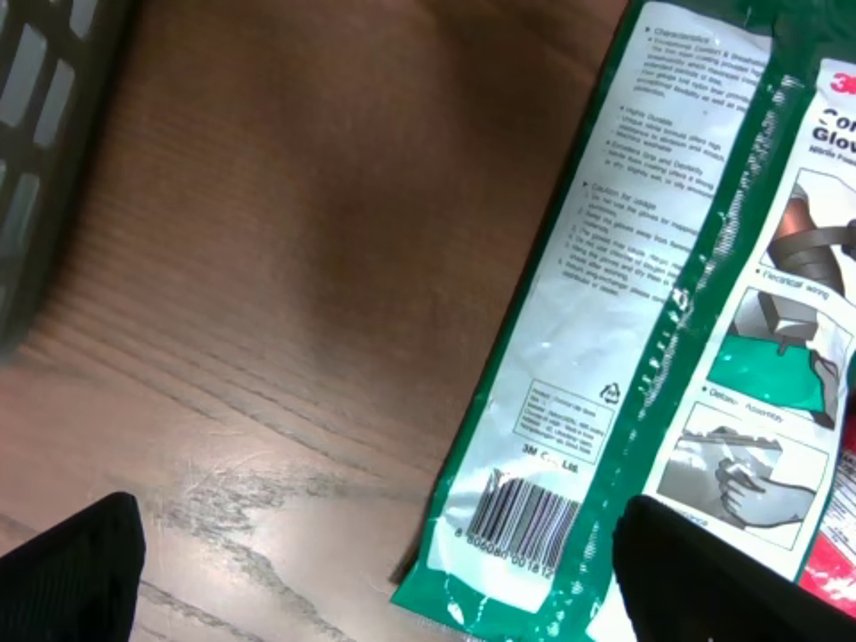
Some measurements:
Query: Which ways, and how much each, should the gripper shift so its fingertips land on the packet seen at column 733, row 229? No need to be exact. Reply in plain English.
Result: The end effector reaches the packet seen at column 733, row 229 with its fingertips after moving 13 centimetres to the right, 1 centimetre up and 14 centimetres forward.
